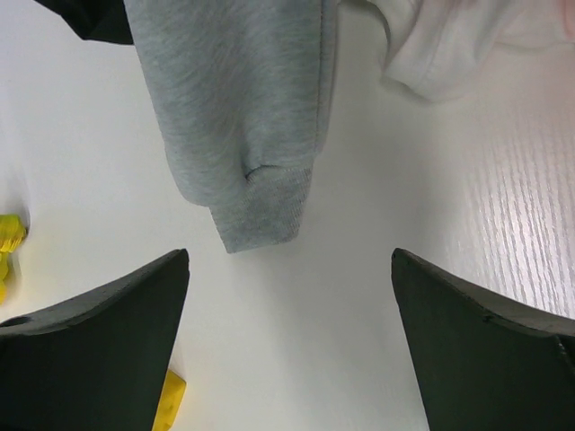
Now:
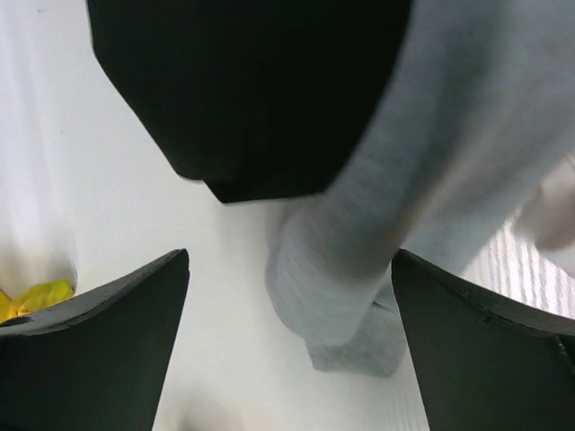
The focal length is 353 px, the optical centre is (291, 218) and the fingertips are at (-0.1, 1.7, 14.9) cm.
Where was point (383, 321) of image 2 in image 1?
[274, 183]
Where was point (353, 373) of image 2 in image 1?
[258, 247]
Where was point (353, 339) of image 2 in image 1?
[253, 211]
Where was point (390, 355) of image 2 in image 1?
[285, 217]
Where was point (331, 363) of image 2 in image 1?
[239, 241]
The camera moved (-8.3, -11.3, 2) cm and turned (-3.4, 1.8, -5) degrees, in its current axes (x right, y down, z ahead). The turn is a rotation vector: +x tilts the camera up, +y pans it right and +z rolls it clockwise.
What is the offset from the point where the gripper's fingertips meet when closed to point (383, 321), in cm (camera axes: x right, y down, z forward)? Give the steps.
Same point in image 1: (274, 183)
Lens distortion: small
With the camera's turn undone = (274, 183) rotated by (3.4, -1.8, 5) degrees = (267, 160)
Parallax in y = 160 - 321 = -161 px
Pixels from centre = 160 - 218 = -58 px
Depth = (focal length * move down - pixels from centre * move ahead) / parallax = (353 * (-11.3) - (-58) * 2) / (-161) = (-3988.9 - (-116)) / (-161) = -3872.9 / (-161) = 24.1 cm
Right of the camera = (x - centre x) * depth / focal length = (383 - 291) * 24.1 / 353 = 6.3 cm
Down from the camera = (y - centre y) * depth / focal length = (321 - 218) * 24.1 / 353 = 7.0 cm
From the fingertips = (right, down, depth) - fingertips = (6.3, 7.0, 24.1) - (-0.1, 1.7, 14.9) = (6.4, 5.3, 9.2) cm
If I closed now, would that point be between the fingertips? no
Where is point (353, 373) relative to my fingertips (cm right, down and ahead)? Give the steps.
Same point in image 1: (258, 247)
Lens distortion: small
With the camera's turn undone = (258, 247) rotated by (3.4, -1.8, 5) degrees = (245, 223)
Parallax in y = 223 - 373 = -150 px
Pixels from centre = 223 - 218 = 5 px
Depth = (focal length * move down - pixels from centre * move ahead) / parallax = (353 * (-11.3) - 5 * 2) / (-150) = (-3988.9 - 10) / (-150) = -3998.9 / (-150) = 26.7 cm
Right of the camera: about 4.7 cm
Down from the camera: about 11.9 cm
From the fingertips = (right, down, depth) - fingertips = (4.7, 11.9, 26.7) - (-0.1, 1.7, 14.9) = (4.8, 10.2, 11.8) cm
If I closed now, would that point be between the fingertips? no
